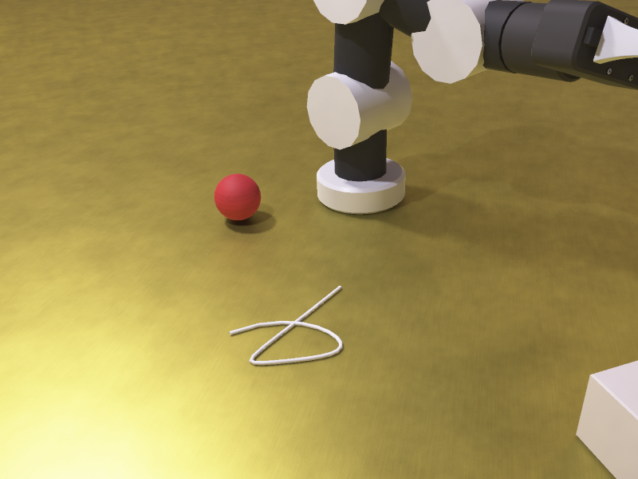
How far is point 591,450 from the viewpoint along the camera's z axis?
1.375 feet

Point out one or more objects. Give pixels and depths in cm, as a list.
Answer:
- ball [237, 196]: 70.8 cm

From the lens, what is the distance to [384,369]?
502 mm

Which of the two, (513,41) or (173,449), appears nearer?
(173,449)

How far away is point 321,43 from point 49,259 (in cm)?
109.1

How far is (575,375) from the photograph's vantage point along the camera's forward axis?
0.485 metres

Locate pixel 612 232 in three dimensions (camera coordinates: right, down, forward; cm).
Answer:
(33.0, -0.8, 67.6)

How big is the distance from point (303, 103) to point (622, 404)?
87.2 centimetres

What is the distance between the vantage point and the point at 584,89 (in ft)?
3.725

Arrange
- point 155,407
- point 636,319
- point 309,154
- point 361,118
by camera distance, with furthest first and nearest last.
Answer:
point 309,154
point 361,118
point 636,319
point 155,407

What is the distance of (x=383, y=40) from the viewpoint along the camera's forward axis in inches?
25.94

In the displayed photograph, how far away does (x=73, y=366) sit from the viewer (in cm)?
52.4

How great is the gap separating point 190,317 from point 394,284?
20.4 centimetres

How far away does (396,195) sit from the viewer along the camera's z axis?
746mm

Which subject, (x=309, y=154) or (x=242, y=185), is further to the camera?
(x=309, y=154)

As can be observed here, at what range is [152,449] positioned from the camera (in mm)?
440

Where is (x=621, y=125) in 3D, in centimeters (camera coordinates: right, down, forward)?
(48.3, -18.1, 96.1)

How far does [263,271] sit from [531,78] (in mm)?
831
